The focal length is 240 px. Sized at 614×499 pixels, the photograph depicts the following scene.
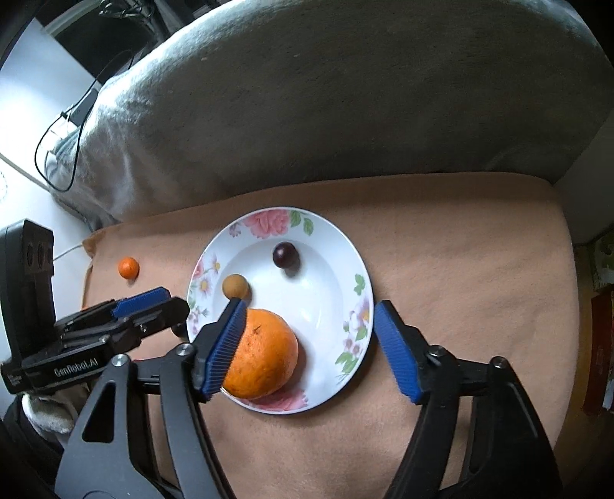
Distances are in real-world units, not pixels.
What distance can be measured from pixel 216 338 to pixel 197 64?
0.507ft

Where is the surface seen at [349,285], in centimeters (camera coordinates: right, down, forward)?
(3.2, 3.2, 17.7)

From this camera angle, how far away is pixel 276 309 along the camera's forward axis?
8.24 inches

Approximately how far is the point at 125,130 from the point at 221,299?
191 mm

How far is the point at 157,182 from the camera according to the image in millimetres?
213

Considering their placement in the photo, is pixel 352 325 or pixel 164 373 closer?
pixel 164 373

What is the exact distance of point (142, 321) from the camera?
12.2 centimetres

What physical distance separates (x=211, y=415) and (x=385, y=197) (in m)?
0.29

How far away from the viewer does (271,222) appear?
218 millimetres

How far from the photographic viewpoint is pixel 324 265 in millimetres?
198

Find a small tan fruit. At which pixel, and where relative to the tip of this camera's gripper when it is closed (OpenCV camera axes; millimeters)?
(235, 286), offset (-69, 4, 82)

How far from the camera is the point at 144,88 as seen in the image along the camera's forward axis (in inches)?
4.54

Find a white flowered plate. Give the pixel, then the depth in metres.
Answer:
(330, 284), 0.194 metres

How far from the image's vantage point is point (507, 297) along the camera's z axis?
143 millimetres

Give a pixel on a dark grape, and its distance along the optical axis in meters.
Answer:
[285,255], 0.205 meters

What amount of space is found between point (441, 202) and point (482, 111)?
92 mm

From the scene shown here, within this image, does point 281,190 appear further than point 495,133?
Yes

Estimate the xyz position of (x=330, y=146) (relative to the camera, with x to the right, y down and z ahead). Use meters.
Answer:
(0.018, -0.078, 0.179)

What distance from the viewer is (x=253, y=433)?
174 millimetres

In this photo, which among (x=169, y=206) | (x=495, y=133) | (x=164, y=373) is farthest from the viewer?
(x=169, y=206)
